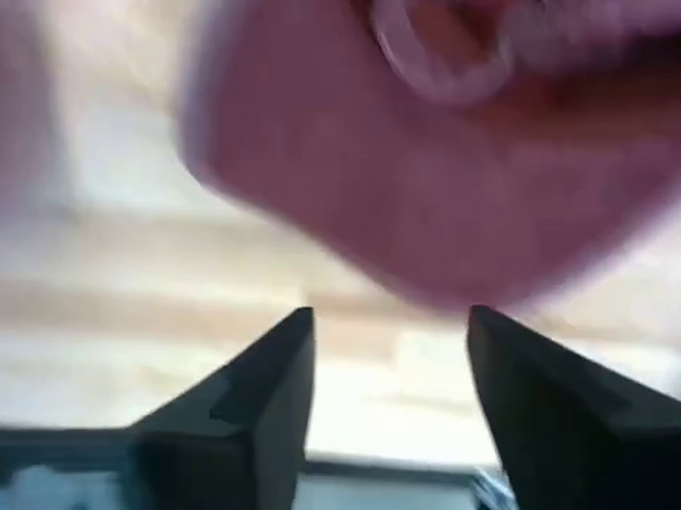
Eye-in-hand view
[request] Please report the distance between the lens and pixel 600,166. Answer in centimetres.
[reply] 18.4 centimetres
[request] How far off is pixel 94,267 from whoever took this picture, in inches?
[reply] 8.5 inches
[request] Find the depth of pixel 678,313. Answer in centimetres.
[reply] 21.9 centimetres
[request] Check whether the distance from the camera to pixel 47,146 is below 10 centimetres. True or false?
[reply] false
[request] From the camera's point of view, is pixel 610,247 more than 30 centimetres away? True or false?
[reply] false
